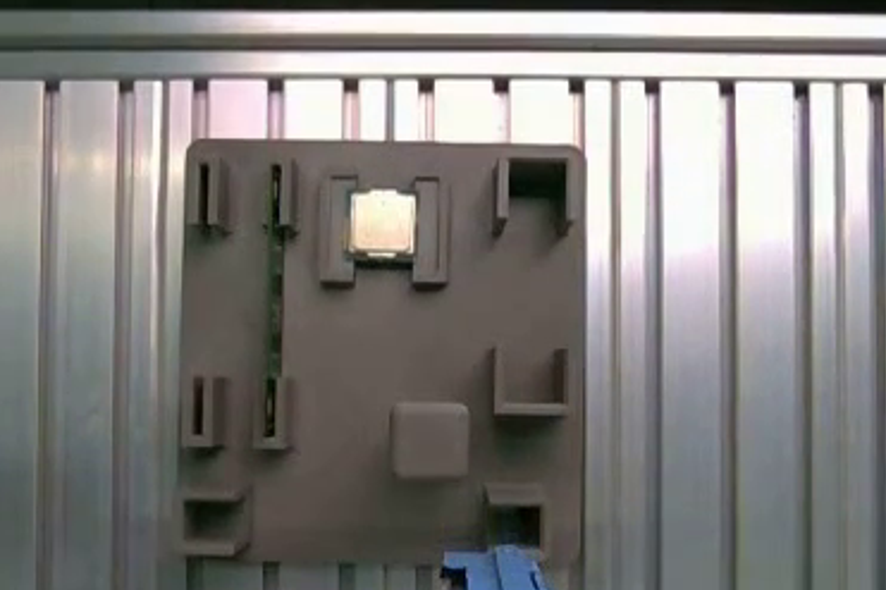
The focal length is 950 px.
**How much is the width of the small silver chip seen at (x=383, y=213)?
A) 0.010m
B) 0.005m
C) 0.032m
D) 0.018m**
C)

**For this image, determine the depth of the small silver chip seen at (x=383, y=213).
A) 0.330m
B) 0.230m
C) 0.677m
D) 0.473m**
D)

